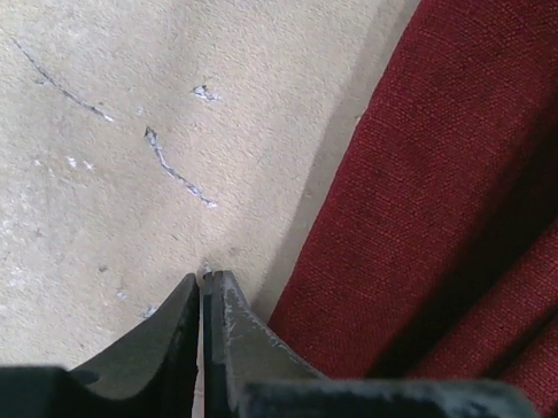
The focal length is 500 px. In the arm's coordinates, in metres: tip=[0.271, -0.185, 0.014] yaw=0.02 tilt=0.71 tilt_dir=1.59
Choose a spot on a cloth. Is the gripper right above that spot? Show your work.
Cloth: pixel (508, 252)
Spot straight below the gripper: (208, 280)
Offset right in the picture ~ 0.090 m
Offset up in the picture ~ 0.010 m
Picture right, in the arm's axes = (cos(yaw), sin(yaw)) = (cos(0.02), sin(0.02)) = (1.000, 0.020)
Picture up, in the arm's axes = (-sin(yaw), cos(yaw)) = (-0.020, 1.000)
Move = offset right * picture right + offset up * picture up = 0.090 * (1.000, 0.020) + 0.010 * (-0.020, 1.000) = (0.090, 0.012) m
Target = tip + move = (0.271, -0.185) + (0.090, 0.012) = (0.361, -0.173) m
Distance to move = sqrt(0.090**2 + 0.012**2) = 0.091 m
Lined up (within 0.02 m)? 0.091 >= 0.02, so no
